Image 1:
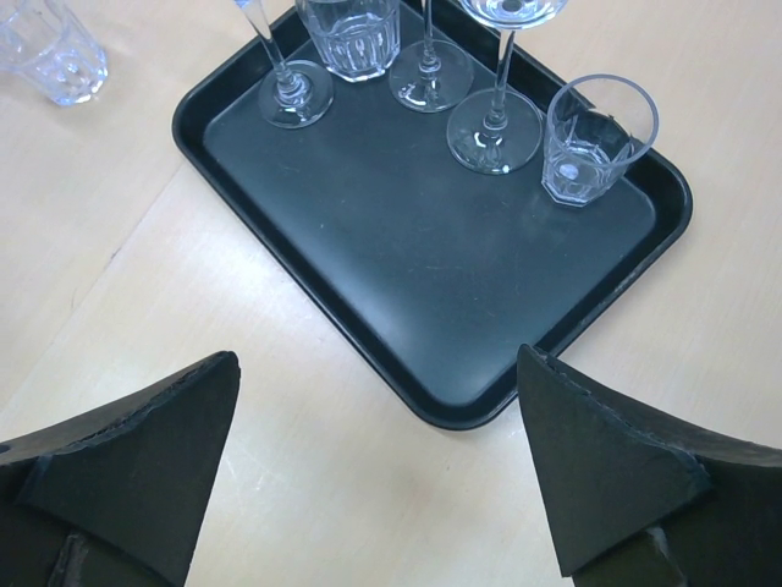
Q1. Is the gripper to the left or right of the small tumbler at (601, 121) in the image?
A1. left

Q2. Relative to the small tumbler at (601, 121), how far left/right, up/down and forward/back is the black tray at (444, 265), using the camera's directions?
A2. 10.6 centimeters left / 9.7 centimeters down / 2.1 centimeters forward

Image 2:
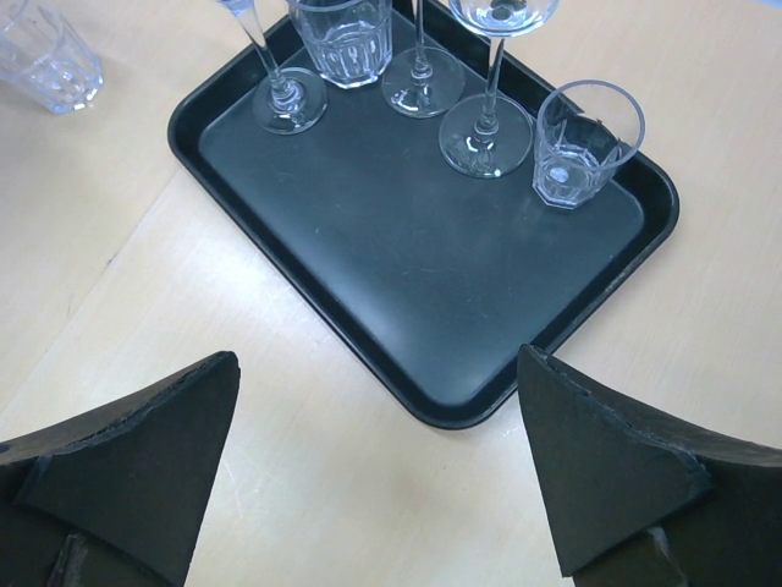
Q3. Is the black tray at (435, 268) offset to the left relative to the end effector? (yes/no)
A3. no

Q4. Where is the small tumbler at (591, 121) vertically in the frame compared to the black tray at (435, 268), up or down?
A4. up

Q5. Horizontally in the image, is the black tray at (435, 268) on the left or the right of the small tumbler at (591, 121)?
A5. left

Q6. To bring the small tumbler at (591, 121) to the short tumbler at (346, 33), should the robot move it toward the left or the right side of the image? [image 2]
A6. left

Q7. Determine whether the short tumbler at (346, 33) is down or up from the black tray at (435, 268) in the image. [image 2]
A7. up

